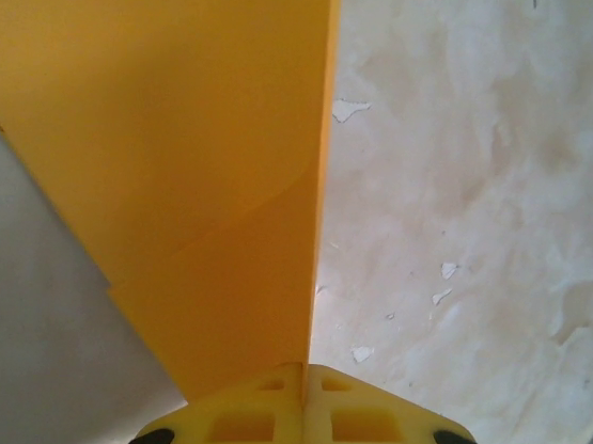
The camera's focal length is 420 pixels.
### please estimate depth for pixel (485, 96)
I need it in cm.
Around 16.3 cm.

### Which has more distance from the camera: pixel (21, 162) or pixel (237, 169)?
Pixel (237, 169) is the farther one.

### Of pixel (309, 64) and pixel (139, 263), which has the smaller depth?
Pixel (139, 263) is the nearer one.

### What depth does the camera see pixel (188, 386) at, in cm?
It's about 10.8 cm away.

### Estimate the distance that separates pixel (21, 162) and pixel (139, 263). I need it in cm.
It comes to 3.3 cm.

### Estimate depth: pixel (49, 402). I need it in cm.
It's about 9.3 cm away.

### How long would a straight line from pixel (237, 169) to pixel (49, 402) be, in cm?
Somewhere around 7.1 cm.

